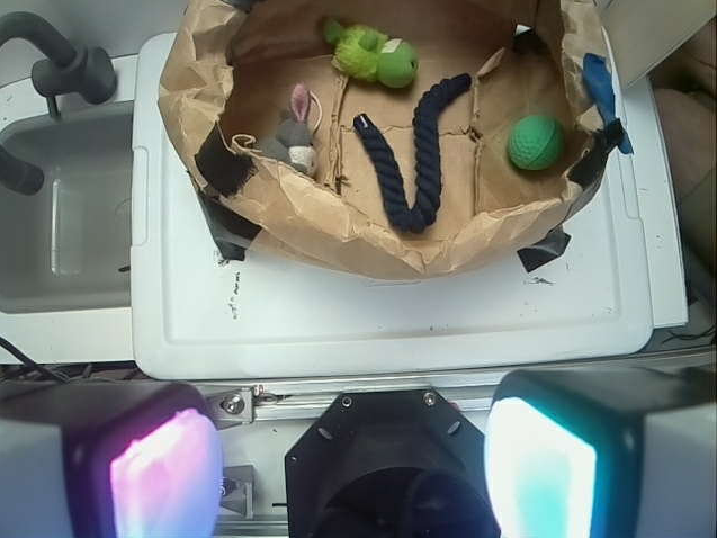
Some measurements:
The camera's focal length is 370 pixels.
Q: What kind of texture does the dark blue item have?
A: Twisted, like rope
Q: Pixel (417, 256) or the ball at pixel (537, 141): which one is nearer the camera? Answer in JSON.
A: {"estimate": "pixel (417, 256)"}
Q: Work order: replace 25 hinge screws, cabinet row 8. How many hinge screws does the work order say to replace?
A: 25 hinge screws
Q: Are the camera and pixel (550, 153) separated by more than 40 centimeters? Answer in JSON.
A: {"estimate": false}
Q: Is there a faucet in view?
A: Yes, a dark one.
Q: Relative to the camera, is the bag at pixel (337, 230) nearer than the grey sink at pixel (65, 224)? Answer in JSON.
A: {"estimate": true}
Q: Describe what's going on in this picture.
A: A crumpled brown paper container, held down with dark tape, sits on a white plastic surface beside a sink. It holds a few small items, including soft toys, a rope and a ball. Parts of a gripper with glowing pink and blue-green areas show along the bottom.
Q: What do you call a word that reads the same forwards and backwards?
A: A palindrome
